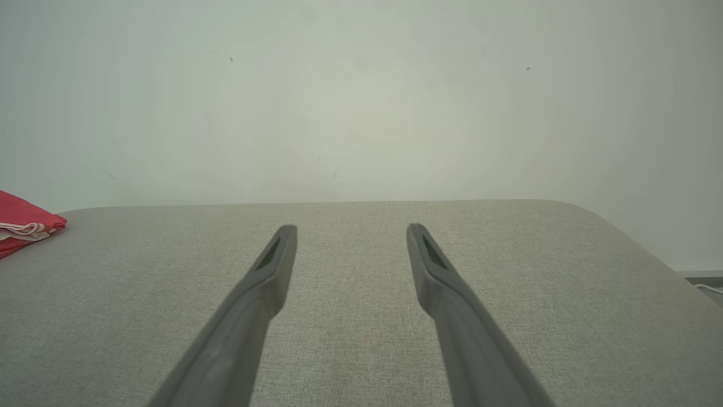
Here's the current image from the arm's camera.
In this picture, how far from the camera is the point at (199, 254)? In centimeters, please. about 34 centimeters
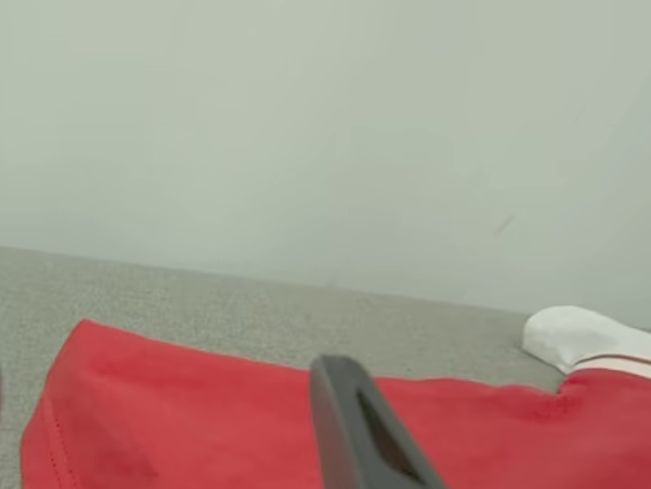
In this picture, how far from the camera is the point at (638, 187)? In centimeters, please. about 63 centimeters
